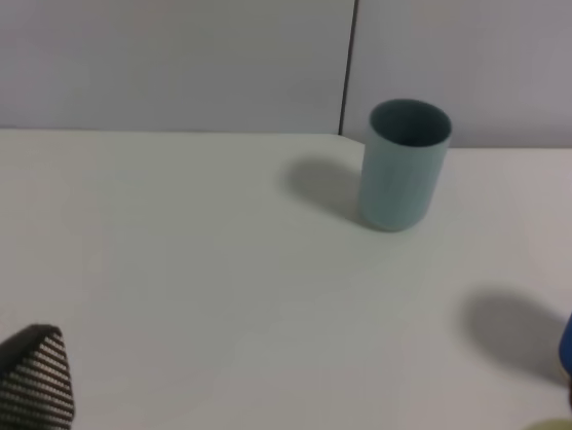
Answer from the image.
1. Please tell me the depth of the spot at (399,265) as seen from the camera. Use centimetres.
The depth is 53.4 cm.
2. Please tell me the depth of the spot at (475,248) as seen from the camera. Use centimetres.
The depth is 56.0 cm.
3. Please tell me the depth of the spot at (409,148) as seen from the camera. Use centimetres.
The depth is 49.6 cm.
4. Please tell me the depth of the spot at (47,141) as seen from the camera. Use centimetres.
The depth is 65.1 cm.
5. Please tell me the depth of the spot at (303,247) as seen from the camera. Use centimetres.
The depth is 54.2 cm.
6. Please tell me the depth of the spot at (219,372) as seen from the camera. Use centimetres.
The depth is 44.2 cm.
